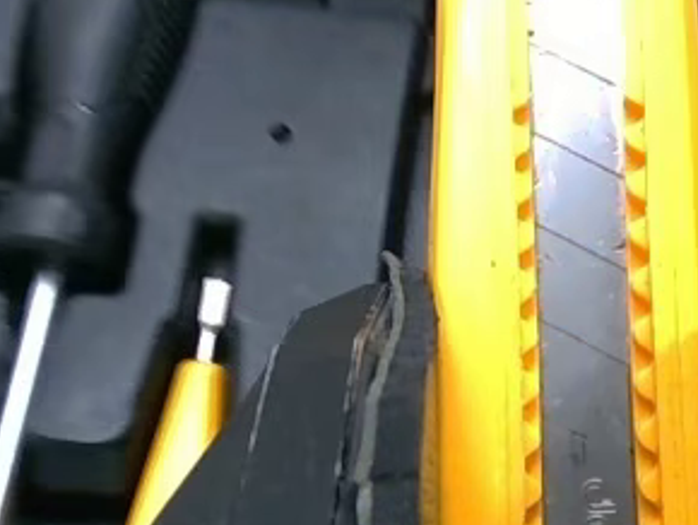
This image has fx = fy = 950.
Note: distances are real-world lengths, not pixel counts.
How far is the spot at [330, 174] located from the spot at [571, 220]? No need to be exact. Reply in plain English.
The spot at [330, 174] and the spot at [571, 220] sit about 0.07m from each other.
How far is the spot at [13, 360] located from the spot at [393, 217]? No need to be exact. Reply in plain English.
The spot at [13, 360] and the spot at [393, 217] sit about 0.06m from each other.
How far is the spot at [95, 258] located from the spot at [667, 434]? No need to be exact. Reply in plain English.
The spot at [95, 258] and the spot at [667, 434] sit about 0.10m from each other.
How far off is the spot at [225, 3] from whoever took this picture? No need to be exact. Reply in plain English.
The scene depth at the spot at [225, 3] is 0.18m.
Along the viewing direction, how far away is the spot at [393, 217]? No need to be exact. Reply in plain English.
From where the picture was taken, the spot at [393, 217] is about 0.16m away.
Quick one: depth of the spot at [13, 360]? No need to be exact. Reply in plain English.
Measured from the camera, the spot at [13, 360] is 0.15m away.
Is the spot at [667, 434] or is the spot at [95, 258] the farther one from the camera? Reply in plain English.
In this photo, of the spot at [667, 434] and the spot at [95, 258], the more distant one is the spot at [95, 258].
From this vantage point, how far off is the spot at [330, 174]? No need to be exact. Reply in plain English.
The camera sees the spot at [330, 174] at a depth of 0.16m.
